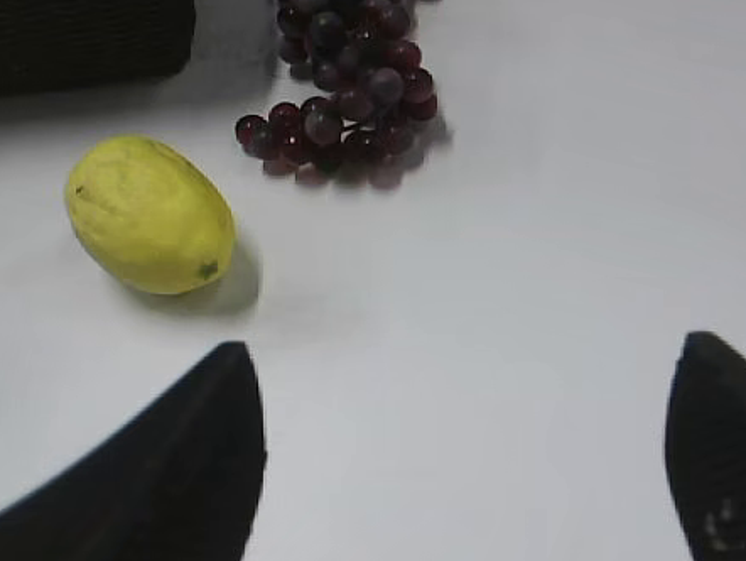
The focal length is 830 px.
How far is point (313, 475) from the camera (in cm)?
35.4
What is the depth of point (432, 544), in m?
0.336
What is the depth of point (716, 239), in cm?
42.8
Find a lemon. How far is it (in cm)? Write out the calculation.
Location: (147, 215)
Endpoints: (86, 153), (217, 285)
Apparent size = sqrt((217 - 86)^2 + (285 - 153)^2) = 186 px
Physical size: about 8.2 cm
Distance = focal length * physical size / apparent size = 830 * 8.2 / 186 = 36.6 cm
